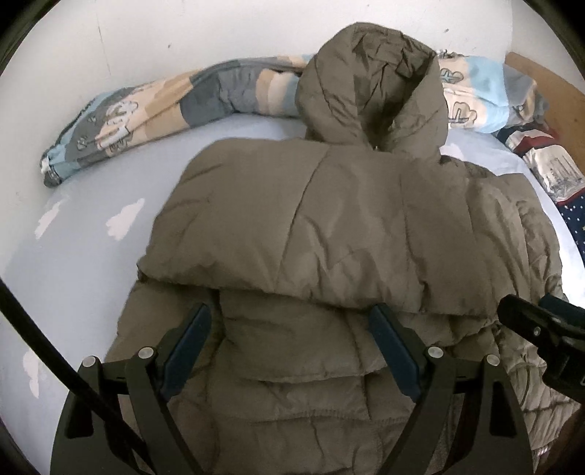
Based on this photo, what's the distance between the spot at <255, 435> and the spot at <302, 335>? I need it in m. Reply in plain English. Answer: It's about 0.069 m.
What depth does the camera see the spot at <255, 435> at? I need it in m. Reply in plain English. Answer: 0.091 m, roughly.
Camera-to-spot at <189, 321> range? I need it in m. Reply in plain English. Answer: 0.090 m or so.
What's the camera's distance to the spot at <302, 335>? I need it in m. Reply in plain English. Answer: It's about 0.106 m away.
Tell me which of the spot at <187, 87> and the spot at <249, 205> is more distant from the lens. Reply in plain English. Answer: I'd go with the spot at <187, 87>.
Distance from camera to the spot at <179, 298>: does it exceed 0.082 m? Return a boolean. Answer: True
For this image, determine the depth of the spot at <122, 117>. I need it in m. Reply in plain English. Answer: 0.409 m or so.
